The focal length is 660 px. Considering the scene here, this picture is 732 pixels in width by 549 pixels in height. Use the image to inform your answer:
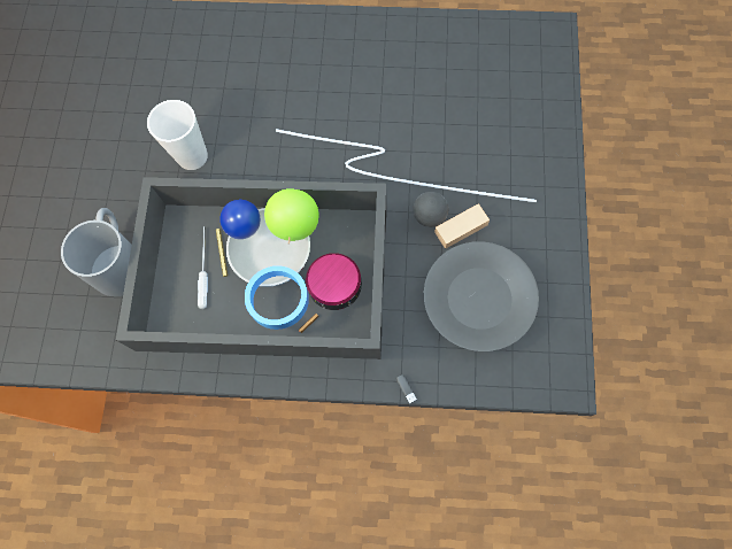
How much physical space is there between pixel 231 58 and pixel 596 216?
121.2cm

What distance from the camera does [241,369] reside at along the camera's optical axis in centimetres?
101.9

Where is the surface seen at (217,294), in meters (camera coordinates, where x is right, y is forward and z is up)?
(-0.234, 1.056, -0.032)

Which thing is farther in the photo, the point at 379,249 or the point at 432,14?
the point at 432,14

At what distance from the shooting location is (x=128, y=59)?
1.210 meters

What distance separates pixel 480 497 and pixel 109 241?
1148mm

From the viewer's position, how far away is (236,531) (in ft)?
5.639

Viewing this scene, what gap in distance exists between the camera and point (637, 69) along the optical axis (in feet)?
6.917

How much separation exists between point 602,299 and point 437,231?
3.268 ft

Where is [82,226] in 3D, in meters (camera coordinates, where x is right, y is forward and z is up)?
(-0.422, 1.000, 0.071)

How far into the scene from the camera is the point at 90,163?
1145mm

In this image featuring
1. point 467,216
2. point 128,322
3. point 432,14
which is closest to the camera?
point 128,322

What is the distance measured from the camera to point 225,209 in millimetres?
999

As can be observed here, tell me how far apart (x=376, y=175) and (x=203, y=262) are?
12.41 inches

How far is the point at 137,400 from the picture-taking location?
6.032ft

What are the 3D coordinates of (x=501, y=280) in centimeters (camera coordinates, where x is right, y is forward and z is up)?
(21.4, 104.2, -1.0)

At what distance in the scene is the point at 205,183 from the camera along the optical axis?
1040mm

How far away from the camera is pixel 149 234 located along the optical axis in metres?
1.045

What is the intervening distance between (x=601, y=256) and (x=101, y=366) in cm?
141.5

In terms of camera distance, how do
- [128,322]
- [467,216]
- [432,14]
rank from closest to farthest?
1. [128,322]
2. [467,216]
3. [432,14]

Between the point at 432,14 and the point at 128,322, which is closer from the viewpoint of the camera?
the point at 128,322

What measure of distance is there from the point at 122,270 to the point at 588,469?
4.264ft
